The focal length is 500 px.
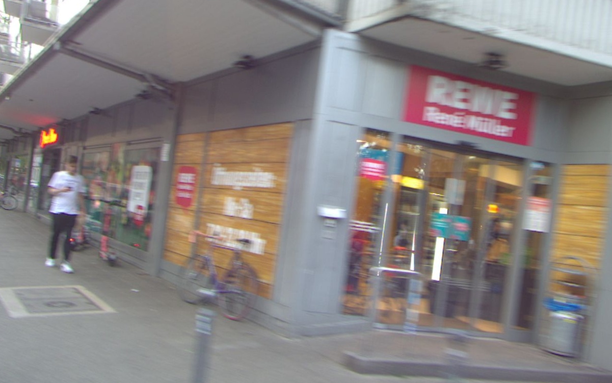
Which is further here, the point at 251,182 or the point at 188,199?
the point at 188,199

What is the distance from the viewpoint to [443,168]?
1051 cm

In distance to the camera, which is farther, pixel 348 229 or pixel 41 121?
pixel 41 121

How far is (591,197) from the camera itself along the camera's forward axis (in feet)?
20.0

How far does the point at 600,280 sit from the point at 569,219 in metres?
0.89

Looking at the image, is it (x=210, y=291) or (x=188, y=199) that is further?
(x=188, y=199)

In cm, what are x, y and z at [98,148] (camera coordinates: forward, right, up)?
(1340, -534, 106)

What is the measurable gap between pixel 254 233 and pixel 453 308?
10.6 feet

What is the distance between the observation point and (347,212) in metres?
5.87

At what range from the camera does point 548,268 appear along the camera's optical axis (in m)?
6.38

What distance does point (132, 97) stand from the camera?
37.4ft

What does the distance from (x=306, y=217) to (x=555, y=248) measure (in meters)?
3.33

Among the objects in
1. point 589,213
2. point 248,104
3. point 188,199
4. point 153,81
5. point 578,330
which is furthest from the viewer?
point 153,81

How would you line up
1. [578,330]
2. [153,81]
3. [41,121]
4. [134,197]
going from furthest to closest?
[41,121], [134,197], [153,81], [578,330]

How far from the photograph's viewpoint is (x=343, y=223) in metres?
5.84

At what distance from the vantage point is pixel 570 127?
6429 millimetres

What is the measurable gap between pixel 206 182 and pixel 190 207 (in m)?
0.60

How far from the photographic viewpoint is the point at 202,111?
8381 mm

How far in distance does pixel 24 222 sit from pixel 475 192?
50.5 feet

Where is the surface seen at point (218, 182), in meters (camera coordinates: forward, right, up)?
(7.67, -1.31, 0.13)

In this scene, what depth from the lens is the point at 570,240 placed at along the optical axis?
246 inches

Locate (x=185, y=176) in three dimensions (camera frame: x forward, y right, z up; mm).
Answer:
(8673, -2038, 242)

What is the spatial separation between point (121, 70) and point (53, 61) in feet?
5.97
